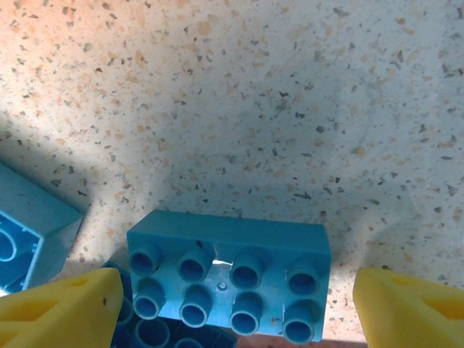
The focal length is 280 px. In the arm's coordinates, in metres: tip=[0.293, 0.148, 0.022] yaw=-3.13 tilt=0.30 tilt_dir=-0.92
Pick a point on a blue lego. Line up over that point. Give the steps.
Blue lego: pixel (247, 275)
Going straight down, the gripper lands at: (237, 282)
Offset right in the image ≈ 0.004 m
Offset up in the image ≈ 0.007 m
Image right, in the arm's axes = (cos(yaw), sin(yaw)) = (cos(-3.13), sin(-3.13)) = (-1.000, -0.012)
Image up, in the arm's axes = (-sin(yaw), cos(yaw)) = (0.012, -1.000)
Move = offset right × image right + offset up × image up = 0.004 × (-1.000, -0.012) + 0.007 × (0.012, -1.000) = (-0.004, -0.007) m
Goal = tip + move = (0.293, 0.148) + (-0.004, -0.007) = (0.289, 0.141) m
Length of the move = √((-0.004)² + (-0.007)²) = 0.008 m
Already lined up (within 0.02 m)? 0.008 < 0.02, so yes
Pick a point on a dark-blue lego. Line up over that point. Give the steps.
Dark-blue lego: pixel (134, 333)
Going straight down, the gripper lands at: (237, 282)
Offset right in the image ≈ -0.039 m
Offset up in the image ≈ -0.024 m
Image right, in the arm's axes = (cos(yaw), sin(yaw)) = (cos(-3.13), sin(-3.13)) = (-1.000, -0.012)
Image up, in the arm's axes = (-sin(yaw), cos(yaw)) = (0.012, -1.000)
Move = offset right × image right + offset up × image up = -0.039 × (-1.000, -0.012) + (-0.024) × (0.012, -1.000) = (0.039, 0.024) m
Goal = tip + move = (0.293, 0.148) + (0.039, 0.024) = (0.332, 0.172) m
Length of the move = √(0.039² + 0.024²) = 0.046 m
Already lined up (within 0.02 m)? 0.046 ≥ 0.02, so no
